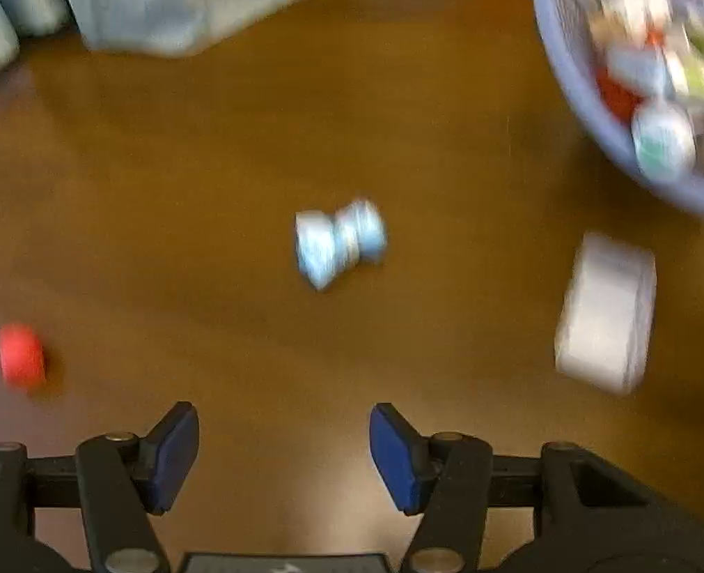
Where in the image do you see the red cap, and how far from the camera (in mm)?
[21,355], 293 mm

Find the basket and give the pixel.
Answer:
(697,33)

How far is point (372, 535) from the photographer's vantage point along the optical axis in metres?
0.257

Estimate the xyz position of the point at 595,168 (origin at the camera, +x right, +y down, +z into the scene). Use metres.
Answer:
(0.207, -0.098, 0.395)

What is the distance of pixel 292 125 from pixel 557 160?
0.751 feet

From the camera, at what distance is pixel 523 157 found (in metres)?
0.404

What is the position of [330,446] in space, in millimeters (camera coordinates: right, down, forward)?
(-11, 91, 285)

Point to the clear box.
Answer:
[606,311]

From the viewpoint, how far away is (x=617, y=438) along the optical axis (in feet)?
0.909

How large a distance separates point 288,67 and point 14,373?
380 mm

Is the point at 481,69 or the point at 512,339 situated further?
the point at 481,69

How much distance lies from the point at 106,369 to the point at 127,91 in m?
0.329

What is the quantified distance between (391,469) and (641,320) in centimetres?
28.1

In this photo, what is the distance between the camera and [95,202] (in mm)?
402

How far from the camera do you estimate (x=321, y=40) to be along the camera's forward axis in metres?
0.517

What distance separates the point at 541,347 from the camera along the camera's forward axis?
31.3cm

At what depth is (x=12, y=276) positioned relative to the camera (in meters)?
0.363

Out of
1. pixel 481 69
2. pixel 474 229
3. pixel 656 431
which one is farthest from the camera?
pixel 481 69

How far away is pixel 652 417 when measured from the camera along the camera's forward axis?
11.09 inches

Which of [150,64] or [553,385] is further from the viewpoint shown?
[150,64]
